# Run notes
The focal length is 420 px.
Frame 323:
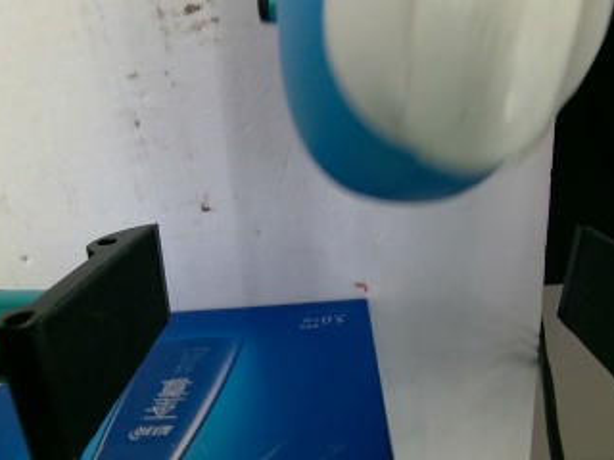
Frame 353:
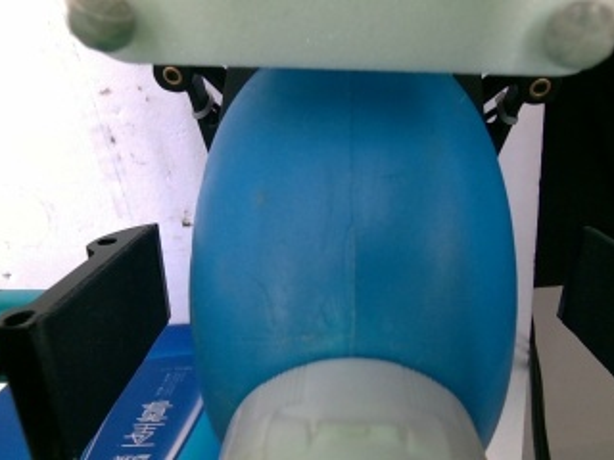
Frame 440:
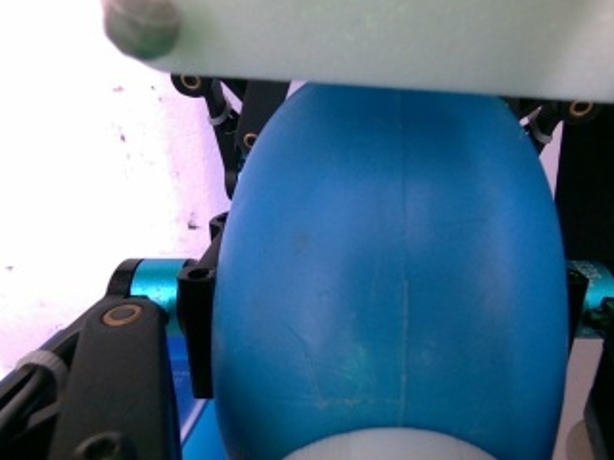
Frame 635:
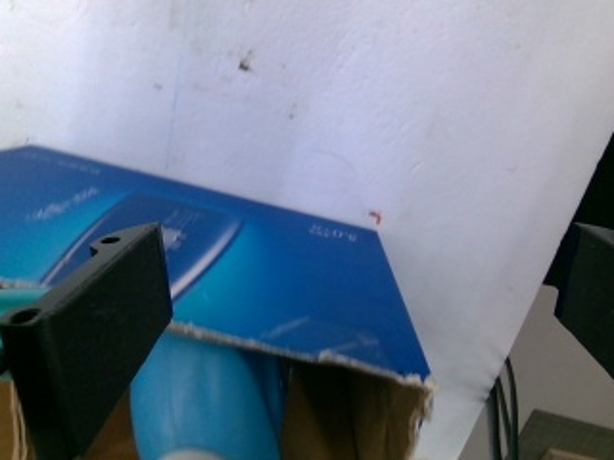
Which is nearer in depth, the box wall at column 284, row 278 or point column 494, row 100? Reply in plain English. The box wall at column 284, row 278 is closest.
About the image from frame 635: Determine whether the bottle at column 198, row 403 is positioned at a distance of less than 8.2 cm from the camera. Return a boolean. false
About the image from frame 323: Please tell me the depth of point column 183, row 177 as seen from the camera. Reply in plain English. 31.2 cm, roughly.
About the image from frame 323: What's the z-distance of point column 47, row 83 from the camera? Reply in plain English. I'd estimate 29.5 cm.
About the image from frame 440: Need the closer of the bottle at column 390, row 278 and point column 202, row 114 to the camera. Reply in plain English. the bottle at column 390, row 278
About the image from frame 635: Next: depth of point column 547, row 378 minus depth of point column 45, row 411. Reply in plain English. Roughly 109.5 cm.
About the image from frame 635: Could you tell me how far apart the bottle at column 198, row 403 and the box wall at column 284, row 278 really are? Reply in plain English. That's roughly 6.7 cm.
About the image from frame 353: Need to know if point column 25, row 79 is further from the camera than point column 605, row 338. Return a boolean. true
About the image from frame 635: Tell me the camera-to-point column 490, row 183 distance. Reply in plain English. Around 29.7 cm.
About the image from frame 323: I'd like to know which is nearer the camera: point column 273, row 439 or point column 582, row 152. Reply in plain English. Point column 273, row 439 is the nearer one.
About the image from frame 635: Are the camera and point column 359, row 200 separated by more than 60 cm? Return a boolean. false
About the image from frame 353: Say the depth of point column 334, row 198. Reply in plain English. Around 7.6 cm.
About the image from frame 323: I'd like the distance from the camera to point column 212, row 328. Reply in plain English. Maybe 31.8 cm.
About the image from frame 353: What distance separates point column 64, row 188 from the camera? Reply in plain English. It's about 31.0 cm away.
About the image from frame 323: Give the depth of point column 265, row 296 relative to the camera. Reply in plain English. Close to 34.3 cm.
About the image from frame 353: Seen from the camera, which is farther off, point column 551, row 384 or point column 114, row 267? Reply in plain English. That's point column 551, row 384.
